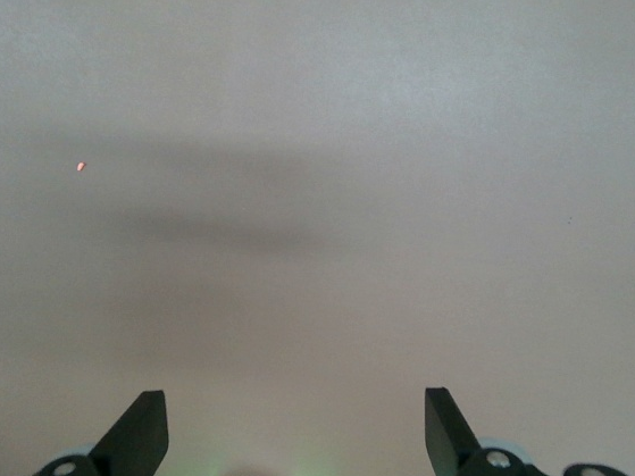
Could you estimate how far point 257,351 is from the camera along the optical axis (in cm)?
65.0

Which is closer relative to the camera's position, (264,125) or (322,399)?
(264,125)

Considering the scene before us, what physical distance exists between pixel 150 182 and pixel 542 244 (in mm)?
533

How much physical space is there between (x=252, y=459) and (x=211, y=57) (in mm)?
601

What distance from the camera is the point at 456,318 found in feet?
2.038

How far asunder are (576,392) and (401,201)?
0.398m

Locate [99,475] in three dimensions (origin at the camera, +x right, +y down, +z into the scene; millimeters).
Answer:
(-53, 57, 106)

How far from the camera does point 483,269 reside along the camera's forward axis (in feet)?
1.967

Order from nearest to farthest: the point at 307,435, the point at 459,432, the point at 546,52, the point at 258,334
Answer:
the point at 459,432, the point at 546,52, the point at 258,334, the point at 307,435

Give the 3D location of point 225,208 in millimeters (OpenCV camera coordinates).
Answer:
(-123, -40, 593)

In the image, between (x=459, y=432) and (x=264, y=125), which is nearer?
(x=459, y=432)

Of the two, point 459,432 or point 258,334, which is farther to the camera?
point 258,334

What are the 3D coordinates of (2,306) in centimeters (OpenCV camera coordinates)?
(-46.2, 10.0, 64.8)

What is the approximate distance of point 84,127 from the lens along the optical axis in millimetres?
572

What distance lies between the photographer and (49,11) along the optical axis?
0.535 metres

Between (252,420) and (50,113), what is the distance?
0.521 m

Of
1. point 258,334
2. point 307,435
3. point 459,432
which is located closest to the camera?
point 459,432

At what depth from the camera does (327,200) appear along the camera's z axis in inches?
22.97

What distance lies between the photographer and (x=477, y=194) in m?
0.572

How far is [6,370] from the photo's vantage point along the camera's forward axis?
67.9 centimetres

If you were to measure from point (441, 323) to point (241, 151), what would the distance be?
36.5 cm

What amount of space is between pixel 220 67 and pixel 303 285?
0.305 meters

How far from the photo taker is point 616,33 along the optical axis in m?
0.511
